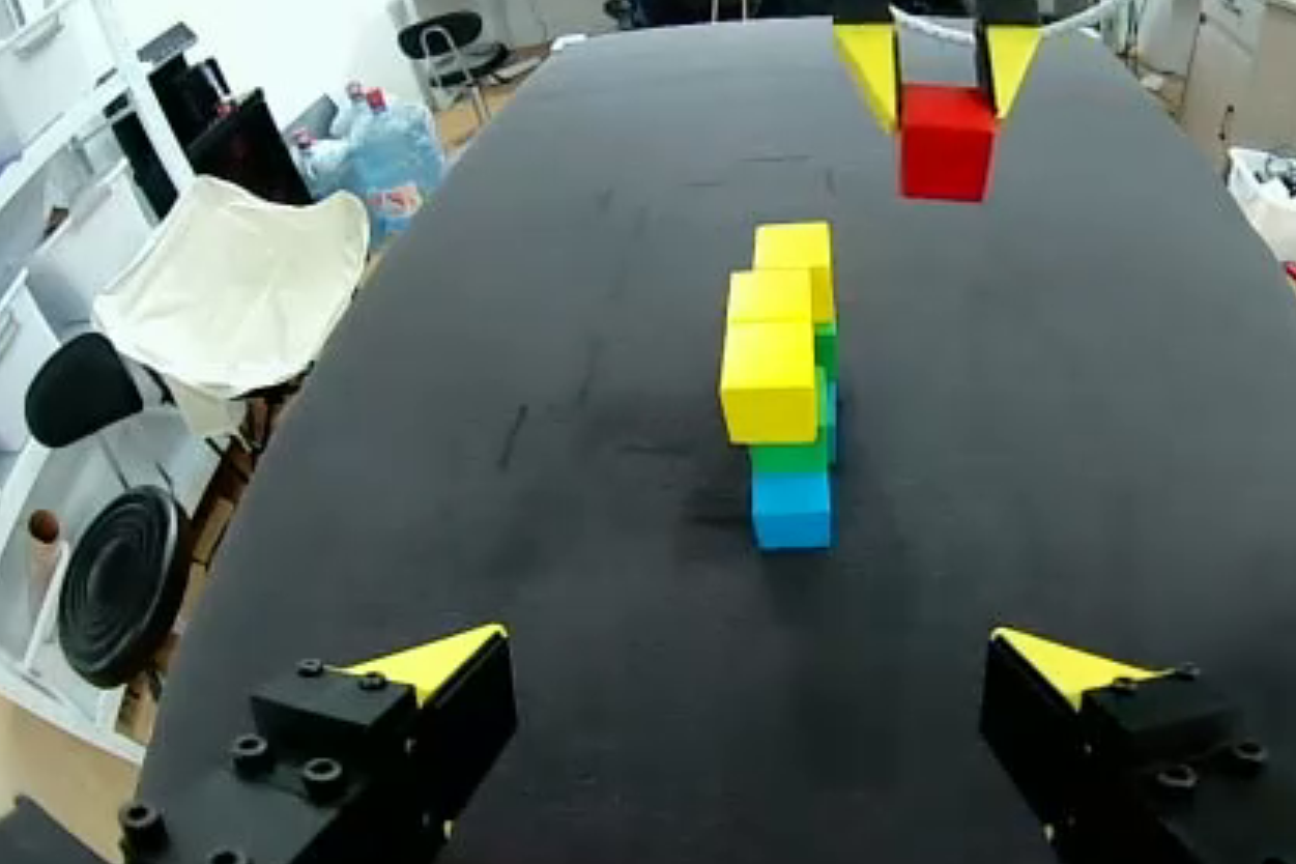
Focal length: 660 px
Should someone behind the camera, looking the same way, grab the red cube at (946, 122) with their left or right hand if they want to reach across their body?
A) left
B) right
A) left
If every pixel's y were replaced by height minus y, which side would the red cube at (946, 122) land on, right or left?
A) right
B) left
A) right
